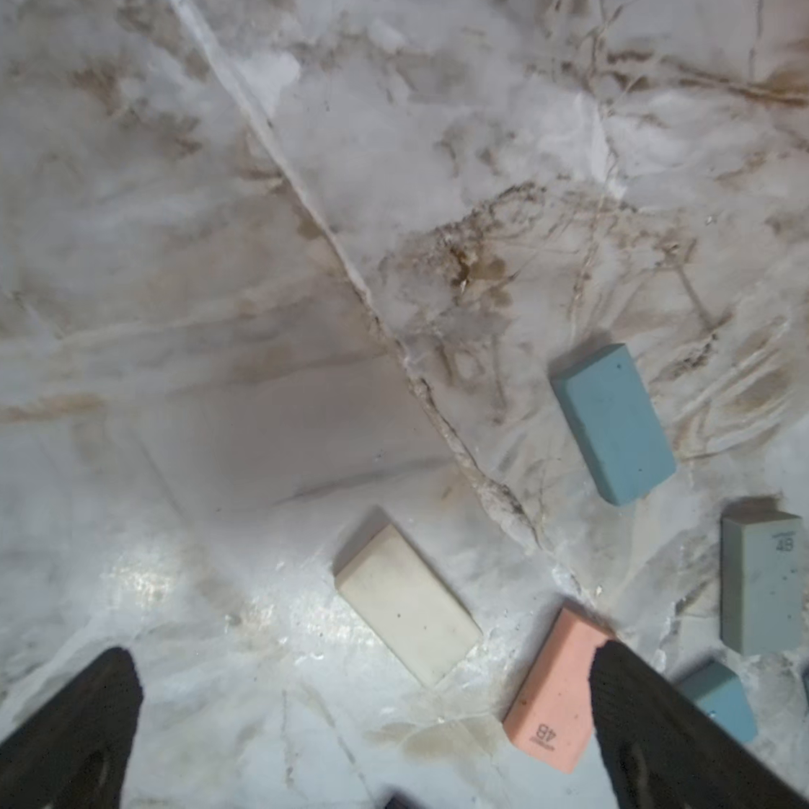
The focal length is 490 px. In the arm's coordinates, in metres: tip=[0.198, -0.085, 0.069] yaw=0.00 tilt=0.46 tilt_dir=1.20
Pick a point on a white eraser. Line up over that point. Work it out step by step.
White eraser: pixel (407, 594)
Going straight down, the gripper lands at: (330, 552)
Gap right in the image ~ 0.025 m
Gap up in the image ~ -0.015 m
Image right, in the arm's axes = (cos(yaw), sin(yaw)) = (cos(0.00), sin(0.00)) = (1.000, 0.000)
Image up, in the arm's axes = (-sin(yaw), cos(yaw)) = (0.000, 1.000)
Move = gap right * image right + gap up * image up = 0.025 * (1.000, 0.000) + (-0.015) * (0.000, 1.000) = (0.025, -0.015) m
Goal = tip + move = (0.198, -0.085) + (0.025, -0.015) = (0.223, -0.100) m
Length of the move = sqrt(0.025**2 + (-0.015)**2) = 0.029 m
Lined up before moving (within 0.02 m)? 0.029 >= 0.02, so no
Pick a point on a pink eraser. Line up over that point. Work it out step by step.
Pink eraser: pixel (550, 693)
Going straight down, the gripper lands at: (330, 552)
Gap right in the image ~ 0.070 m
Gap up in the image ~ -0.045 m
Image right, in the arm's axes = (cos(yaw), sin(yaw)) = (cos(0.00), sin(0.00)) = (1.000, 0.000)
Image up, in the arm's axes = (-sin(yaw), cos(yaw)) = (0.000, 1.000)
Move = gap right * image right + gap up * image up = 0.070 * (1.000, 0.000) + (-0.045) * (0.000, 1.000) = (0.070, -0.045) m
Goal = tip + move = (0.198, -0.085) + (0.070, -0.045) = (0.268, -0.130) m
Length of the move = sqrt(0.070**2 + (-0.045)**2) = 0.083 m
Lined up before moving (within 0.02 m)? 0.083 >= 0.02, so no
